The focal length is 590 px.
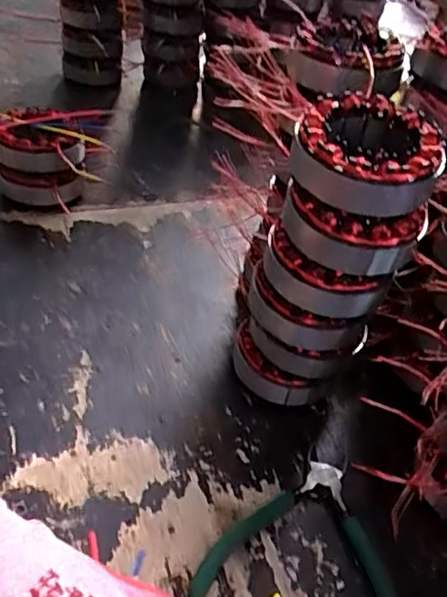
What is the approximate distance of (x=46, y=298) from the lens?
21.03 inches

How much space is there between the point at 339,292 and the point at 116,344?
8.52 inches

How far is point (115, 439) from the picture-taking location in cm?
42.8

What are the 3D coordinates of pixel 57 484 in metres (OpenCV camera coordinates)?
(-0.111, 0.125, 0.396)

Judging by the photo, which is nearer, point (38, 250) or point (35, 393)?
point (35, 393)

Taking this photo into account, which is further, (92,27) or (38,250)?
(92,27)

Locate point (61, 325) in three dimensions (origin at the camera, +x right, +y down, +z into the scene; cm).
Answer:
(-14.0, 2.4, 51.1)

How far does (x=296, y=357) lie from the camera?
430 millimetres

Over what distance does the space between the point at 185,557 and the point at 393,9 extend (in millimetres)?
1460

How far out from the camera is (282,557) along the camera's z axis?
0.382m

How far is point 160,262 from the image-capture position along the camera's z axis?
1.982ft

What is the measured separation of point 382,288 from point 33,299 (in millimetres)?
312

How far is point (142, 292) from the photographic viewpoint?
566mm

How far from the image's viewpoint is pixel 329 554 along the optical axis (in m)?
0.387

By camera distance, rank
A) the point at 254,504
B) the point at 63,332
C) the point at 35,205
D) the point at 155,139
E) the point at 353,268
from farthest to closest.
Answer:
the point at 155,139, the point at 35,205, the point at 63,332, the point at 254,504, the point at 353,268

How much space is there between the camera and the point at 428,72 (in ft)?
1.617

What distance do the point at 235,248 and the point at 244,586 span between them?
0.313 meters

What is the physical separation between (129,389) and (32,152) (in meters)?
0.279

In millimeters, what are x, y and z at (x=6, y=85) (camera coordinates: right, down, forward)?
(-313, -307, 859)

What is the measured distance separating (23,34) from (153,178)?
20.49 inches

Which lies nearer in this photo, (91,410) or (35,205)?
(91,410)

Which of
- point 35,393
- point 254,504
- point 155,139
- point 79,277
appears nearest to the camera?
point 254,504

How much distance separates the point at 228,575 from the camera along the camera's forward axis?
0.367m
